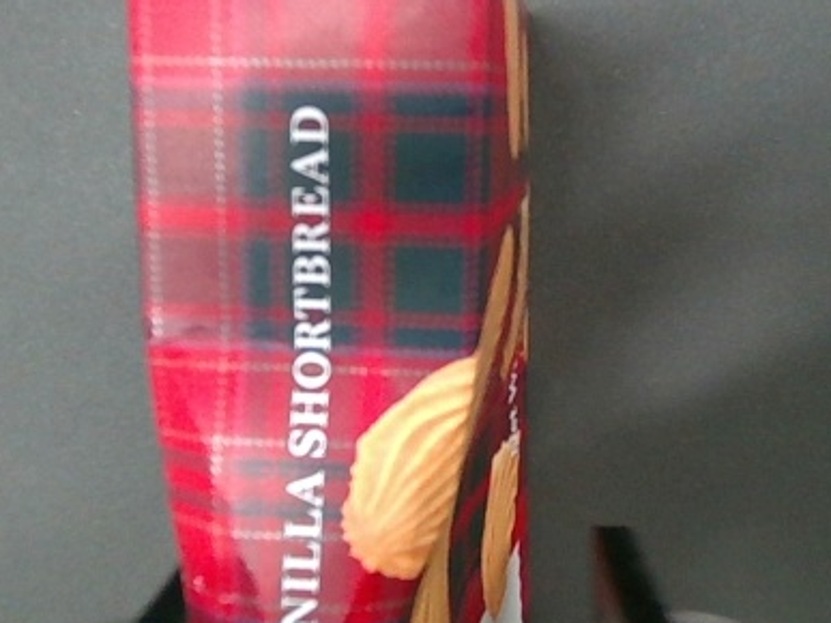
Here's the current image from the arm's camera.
Under 6 centimetres from my fingertips to the box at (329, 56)? Write 1 for yes and 0 for no.
0
